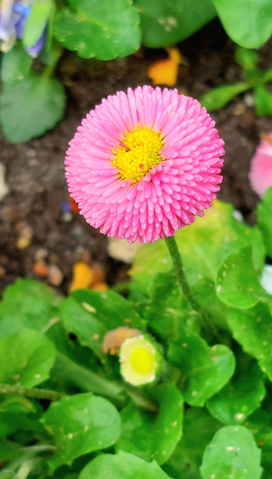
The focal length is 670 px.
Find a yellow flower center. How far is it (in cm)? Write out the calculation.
Position in the image: (138, 153)
Opposite edges: (121, 177), (153, 130)
Span in pixels = √((153 - 121)² + (177 - 130)²) = 57 px
True span ≈ 1.3 cm
Distance from the camera = focal length × true span / span in pixels = 670 × 1.3 / 57 = 15.3 cm
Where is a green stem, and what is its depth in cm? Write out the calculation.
Position in the image: (186, 286)
Opposite edges: (165, 238), (219, 339)
Span in pixels = √((219 - 165)² + (339 - 238)²) = 115 px
True span ≈ 3.1 cm
Distance from the camera = focal length × true span / span in pixels = 670 × 3.1 / 115 = 18.1 cm
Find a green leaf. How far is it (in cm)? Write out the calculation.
Position in the image: (199, 247)
Opposite edges: (130, 272), (254, 228)
Span in pixels = √((254 - 130)² + (272 - 228)²) = 132 px
True span ≈ 4.7 cm
Distance from the camera = focal length × true span / span in pixels = 670 × 4.7 / 132 = 23.9 cm
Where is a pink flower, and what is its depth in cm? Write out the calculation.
Position in the image: (144, 164)
Opposite edges: (81, 212), (209, 116)
Span in pixels = √((209 - 81)² + (212 - 116)²) = 160 px
True span ≈ 3.7 cm
Distance from the camera = focal length × true span / span in pixels = 670 × 3.7 / 160 = 15.5 cm
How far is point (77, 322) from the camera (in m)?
0.228
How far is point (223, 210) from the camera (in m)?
0.240
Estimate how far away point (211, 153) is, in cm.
15.4
